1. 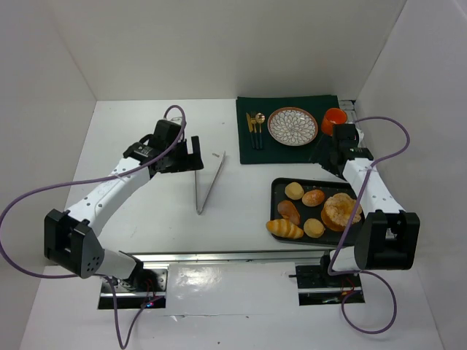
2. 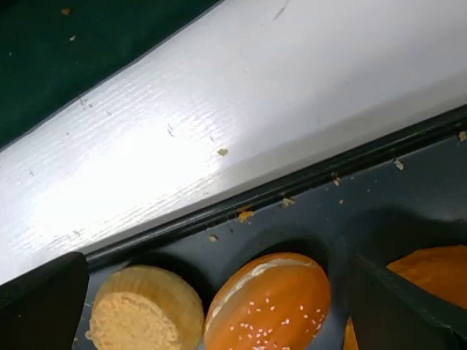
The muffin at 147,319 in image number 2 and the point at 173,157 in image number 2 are 0.092 meters apart.
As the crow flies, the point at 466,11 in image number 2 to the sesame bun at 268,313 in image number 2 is 0.178 meters.
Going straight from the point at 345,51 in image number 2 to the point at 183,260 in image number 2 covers 0.150 meters.
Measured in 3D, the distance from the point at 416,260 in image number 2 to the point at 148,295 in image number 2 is 0.146 meters.
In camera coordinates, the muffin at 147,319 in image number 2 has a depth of 0.242 meters.
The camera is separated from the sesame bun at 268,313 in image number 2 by 0.224 meters.
